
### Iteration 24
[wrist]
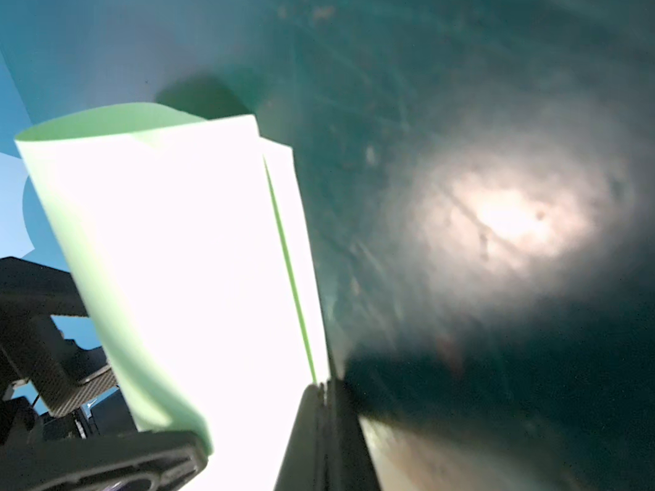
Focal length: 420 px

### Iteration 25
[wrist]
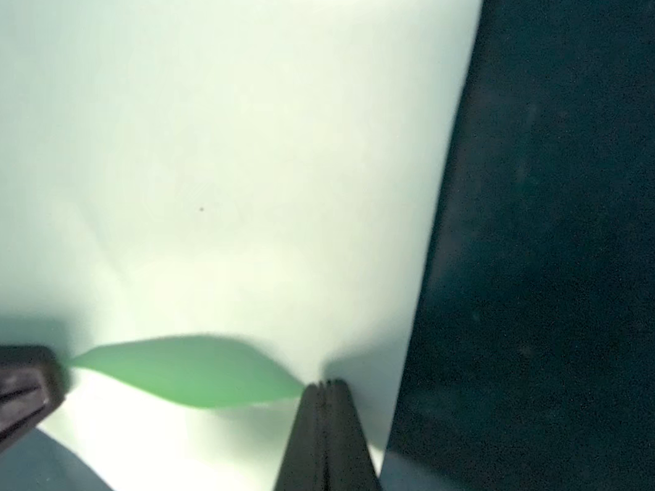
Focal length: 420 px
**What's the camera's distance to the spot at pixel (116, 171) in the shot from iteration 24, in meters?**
0.088 m


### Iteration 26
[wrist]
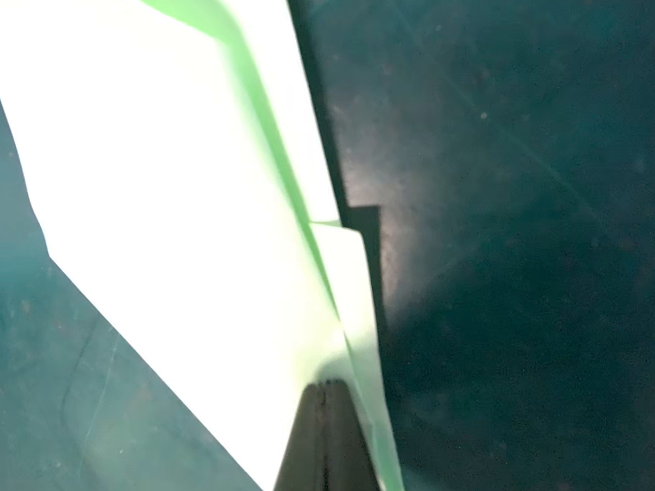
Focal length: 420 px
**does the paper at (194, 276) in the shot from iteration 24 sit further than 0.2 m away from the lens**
no

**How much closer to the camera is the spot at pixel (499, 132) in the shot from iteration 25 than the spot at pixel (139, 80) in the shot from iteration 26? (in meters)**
0.022 m

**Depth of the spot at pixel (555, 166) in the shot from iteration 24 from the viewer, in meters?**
0.039 m

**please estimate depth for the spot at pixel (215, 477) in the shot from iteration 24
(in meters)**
0.139 m

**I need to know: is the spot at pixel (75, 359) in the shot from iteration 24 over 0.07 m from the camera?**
yes

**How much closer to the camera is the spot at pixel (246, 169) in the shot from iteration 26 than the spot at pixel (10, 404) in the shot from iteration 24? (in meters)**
0.078 m

